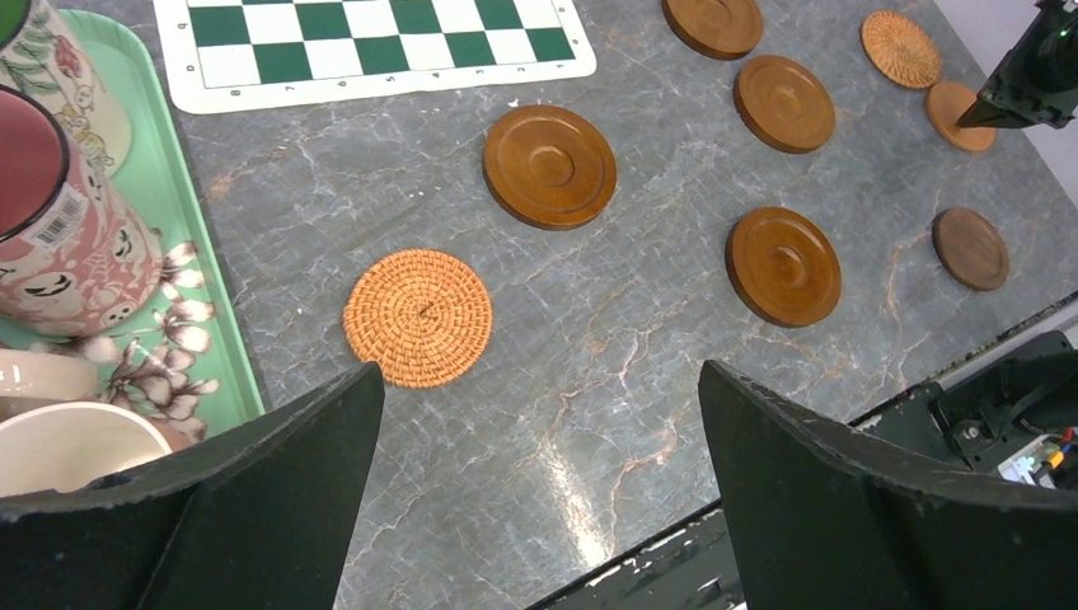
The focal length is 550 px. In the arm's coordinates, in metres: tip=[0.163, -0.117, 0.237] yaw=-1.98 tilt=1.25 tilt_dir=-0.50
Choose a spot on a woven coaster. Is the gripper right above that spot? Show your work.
Woven coaster: pixel (418, 317)
Where the gripper would land: (453, 455)
Gap right in the picture: about -0.028 m
Gap up in the picture: about 0.090 m
Picture right, in the arm's axes = (cos(yaw), sin(yaw)) = (cos(-1.98), sin(-1.98)) = (-0.398, -0.917)
Picture up, in the arm's axes = (-sin(yaw), cos(yaw)) = (0.917, -0.398)
Move = gap right * picture right + gap up * picture up = -0.028 * (-0.398, -0.917) + 0.090 * (0.917, -0.398) = (0.094, -0.010) m
Goal = tip + move = (0.163, -0.117) + (0.094, -0.010) = (0.257, -0.127) m
Length of the move = sqrt(0.094^2 + (-0.010)^2) = 0.095 m
Lined up (within 0.02 m)? 0.095 >= 0.02, so no
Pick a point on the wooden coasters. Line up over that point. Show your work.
Wooden coasters: pixel (549, 167)
Where the gripper would land: (453, 455)
Gap right in the picture: about 0.064 m
Gap up in the picture: about 0.225 m
Picture right, in the arm's axes = (cos(yaw), sin(yaw)) = (cos(-1.98), sin(-1.98)) = (-0.398, -0.917)
Picture up, in the arm's axes = (-sin(yaw), cos(yaw)) = (0.917, -0.398)
Move = gap right * picture right + gap up * picture up = 0.064 * (-0.398, -0.917) + 0.225 * (0.917, -0.398) = (0.181, -0.148) m
Goal = tip + move = (0.163, -0.117) + (0.181, -0.148) = (0.344, -0.265) m
Length of the move = sqrt(0.181^2 + (-0.148)^2) = 0.234 m
Already lined up (within 0.02 m)? 0.234 >= 0.02, so no
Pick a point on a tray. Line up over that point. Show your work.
Tray: pixel (172, 178)
Where the gripper would land: (453, 455)
Gap right in the picture: about -0.195 m
Gap up in the picture: about 0.173 m
Picture right, in the arm's axes = (cos(yaw), sin(yaw)) = (cos(-1.98), sin(-1.98)) = (-0.398, -0.917)
Picture up, in the arm's axes = (-sin(yaw), cos(yaw)) = (0.917, -0.398)
Move = gap right * picture right + gap up * picture up = -0.195 * (-0.398, -0.917) + 0.173 * (0.917, -0.398) = (0.236, 0.110) m
Goal = tip + move = (0.163, -0.117) + (0.236, 0.110) = (0.399, -0.007) m
Length of the move = sqrt(0.236^2 + 0.110^2) = 0.260 m
Already lined up (within 0.02 m)? 0.260 >= 0.02, so no
